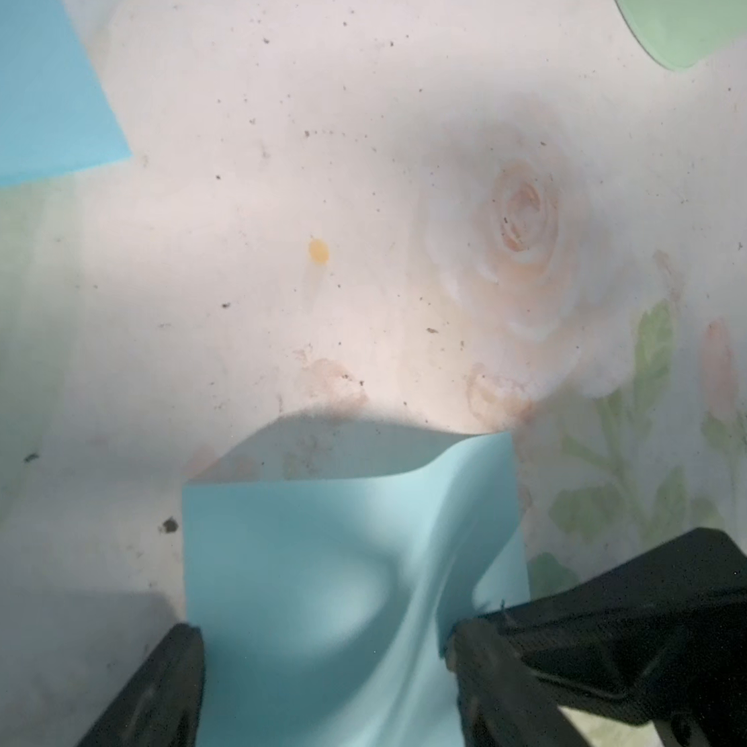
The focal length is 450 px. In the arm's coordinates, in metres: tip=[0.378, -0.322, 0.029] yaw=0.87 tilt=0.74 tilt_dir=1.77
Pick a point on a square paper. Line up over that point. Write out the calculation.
Square paper: pixel (326, 568)
Spot straight below the gripper: (302, 606)
Gap right in the picture ≈ 0.007 m
Gap up in the picture ≈ 0.007 m
Picture right, in the arm's axes = (cos(yaw), sin(yaw)) = (cos(0.87), sin(0.87)) = (0.645, 0.764)
Picture up, in the arm's axes = (-sin(yaw), cos(yaw)) = (-0.764, 0.645)
Move = gap right × picture right + gap up × picture up = 0.007 × (0.645, 0.764) + 0.007 × (-0.764, 0.645) = (-0.001, 0.010) m
Goal = tip + move = (0.378, -0.322) + (-0.001, 0.010) = (0.377, -0.312) m
Length of the move = √((-0.001)² + 0.010²) = 0.010 m
Already lined up (within 0.02 m)? 0.010 < 0.02, so yes
